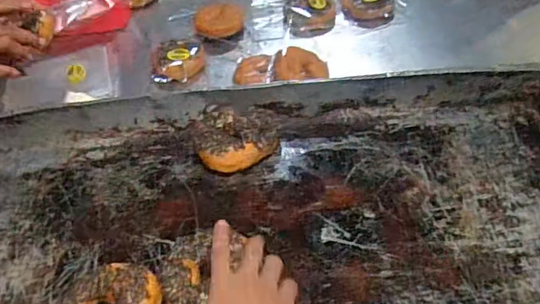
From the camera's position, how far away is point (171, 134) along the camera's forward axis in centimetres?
65.6

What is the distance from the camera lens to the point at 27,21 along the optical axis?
2.333 feet

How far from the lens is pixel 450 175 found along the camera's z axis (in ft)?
2.012

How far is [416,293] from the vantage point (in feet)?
1.666

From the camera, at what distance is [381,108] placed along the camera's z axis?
26.37 inches

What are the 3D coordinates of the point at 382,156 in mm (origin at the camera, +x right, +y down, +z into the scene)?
(139, 6, 619)

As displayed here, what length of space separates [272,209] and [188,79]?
0.424 m

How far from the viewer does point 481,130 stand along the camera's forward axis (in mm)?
656

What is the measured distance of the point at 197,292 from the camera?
0.481 m

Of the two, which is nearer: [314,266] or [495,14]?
[314,266]

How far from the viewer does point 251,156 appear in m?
0.594

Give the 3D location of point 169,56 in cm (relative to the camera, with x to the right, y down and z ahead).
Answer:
(-18.1, -17.3, 90.4)

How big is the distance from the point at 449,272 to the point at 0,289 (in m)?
0.470

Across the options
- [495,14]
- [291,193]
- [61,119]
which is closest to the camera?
[291,193]

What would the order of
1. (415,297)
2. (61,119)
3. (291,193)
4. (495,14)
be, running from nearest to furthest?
(415,297) → (291,193) → (61,119) → (495,14)

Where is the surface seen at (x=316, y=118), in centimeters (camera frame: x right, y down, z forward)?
(6.0, -4.4, 65.6)

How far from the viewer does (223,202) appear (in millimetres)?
576

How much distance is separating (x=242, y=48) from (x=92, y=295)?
587 mm

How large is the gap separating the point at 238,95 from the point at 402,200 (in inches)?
9.43

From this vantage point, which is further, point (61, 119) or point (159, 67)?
point (159, 67)

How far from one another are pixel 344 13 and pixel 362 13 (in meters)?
0.036

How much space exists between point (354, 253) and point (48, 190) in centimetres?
36.8

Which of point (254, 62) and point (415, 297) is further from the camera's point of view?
point (254, 62)
